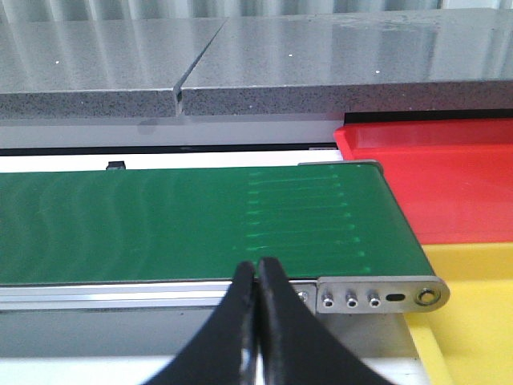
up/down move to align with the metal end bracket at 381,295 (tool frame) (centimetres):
down 8
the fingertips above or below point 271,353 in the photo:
above
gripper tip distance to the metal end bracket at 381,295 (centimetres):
16
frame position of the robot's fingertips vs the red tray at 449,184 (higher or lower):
lower
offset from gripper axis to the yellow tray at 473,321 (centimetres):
right 16 / down 13
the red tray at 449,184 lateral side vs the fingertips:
right
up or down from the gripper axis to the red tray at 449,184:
down
